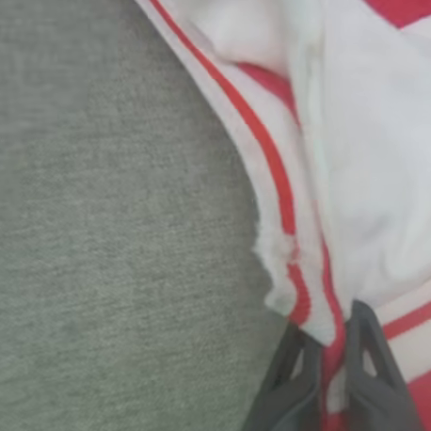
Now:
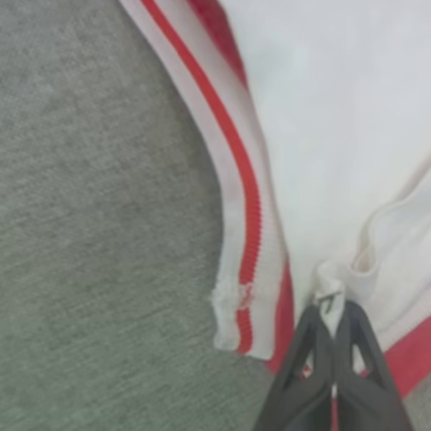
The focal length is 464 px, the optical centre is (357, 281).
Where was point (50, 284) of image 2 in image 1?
out of view
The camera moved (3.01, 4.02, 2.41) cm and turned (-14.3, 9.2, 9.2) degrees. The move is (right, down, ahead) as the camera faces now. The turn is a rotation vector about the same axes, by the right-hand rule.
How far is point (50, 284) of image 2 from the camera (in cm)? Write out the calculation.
Match in image 1: out of view, so can't triangulate
Depth ~ 10.4 cm
